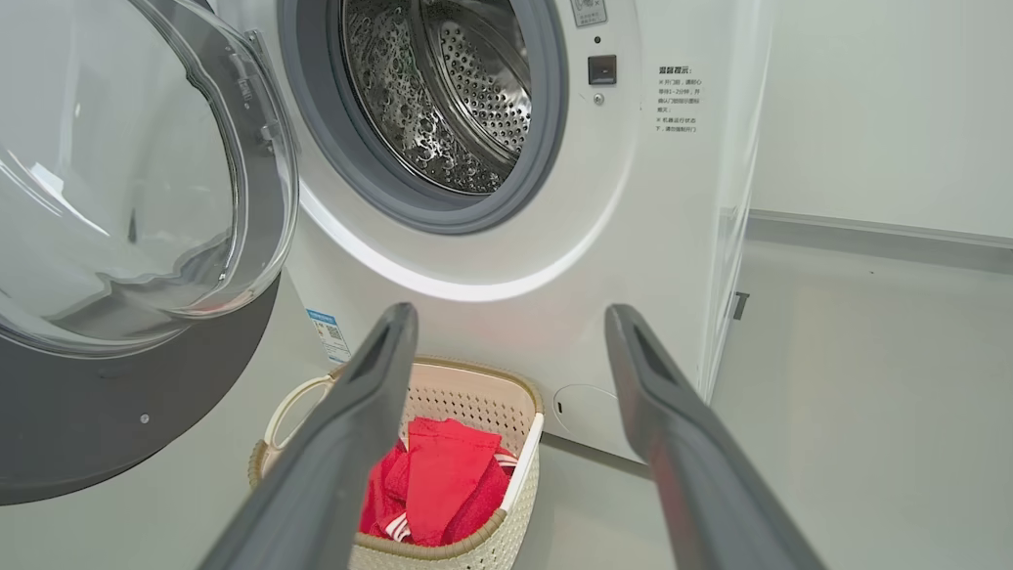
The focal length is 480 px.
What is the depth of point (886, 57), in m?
0.68
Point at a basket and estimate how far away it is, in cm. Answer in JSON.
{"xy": [480, 395], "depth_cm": 56.0}
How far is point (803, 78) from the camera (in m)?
0.75
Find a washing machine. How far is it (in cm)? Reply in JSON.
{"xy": [546, 100], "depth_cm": 38.2}
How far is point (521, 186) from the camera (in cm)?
43.5
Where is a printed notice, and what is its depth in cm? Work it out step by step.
Position in the image: (681, 87)
Edges: (677, 133), (681, 66)
Size in pixels = √((681 - 677)² + (133 - 66)²) = 67 px
True size ≈ 4.2 cm
Depth = focal length × true size / size in pixels = 480 × 4.2 / 67 = 30.1 cm
